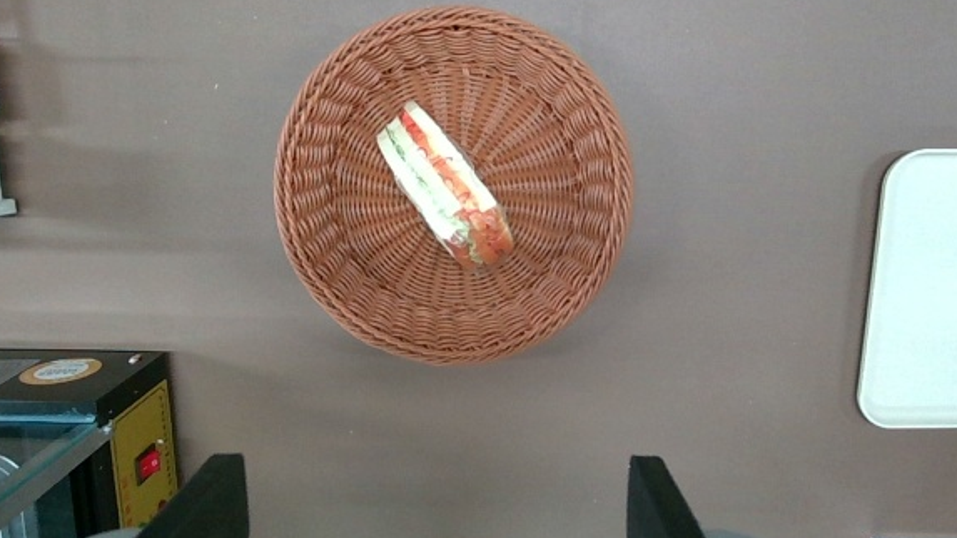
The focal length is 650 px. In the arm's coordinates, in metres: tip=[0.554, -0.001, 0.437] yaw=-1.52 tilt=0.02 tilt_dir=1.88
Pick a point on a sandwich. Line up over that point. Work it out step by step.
Sandwich: pixel (445, 184)
Spot straight below the gripper: (480, 254)
Gap right in the image: about -0.025 m
Gap up in the image: about 0.051 m
Image right, in the arm's axes = (cos(yaw), sin(yaw)) = (cos(-1.52), sin(-1.52)) = (0.051, -0.999)
Image up, in the arm's axes = (-sin(yaw), cos(yaw)) = (0.999, 0.051)
Move = gap right * image right + gap up * image up = -0.025 * (0.051, -0.999) + 0.051 * (0.999, 0.051) = (0.050, 0.028) m
Goal = tip + move = (0.554, -0.001) + (0.050, 0.028) = (0.604, 0.027) m
Distance to move = sqrt(0.050^2 + 0.028^2) = 0.057 m
Lined up before the move (within 0.02 m)? 0.057 >= 0.02, so no
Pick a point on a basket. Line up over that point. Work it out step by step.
Basket: pixel (338, 114)
Spot straight below the gripper: (480, 254)
Gap right in the image: about -0.123 m
Gap up in the image: about 0.106 m
Image right, in the arm's axes = (cos(yaw), sin(yaw)) = (cos(-1.52), sin(-1.52)) = (0.051, -0.999)
Image up, in the arm's axes = (-sin(yaw), cos(yaw)) = (0.999, 0.051)
Move = gap right * image right + gap up * image up = -0.123 * (0.051, -0.999) + 0.106 * (0.999, 0.051) = (0.100, 0.128) m
Goal = tip + move = (0.554, -0.001) + (0.100, 0.128) = (0.654, 0.127) m
Distance to move = sqrt(0.100^2 + 0.128^2) = 0.162 m
Lined up before the move (within 0.02 m)? 0.162 >= 0.02, so no
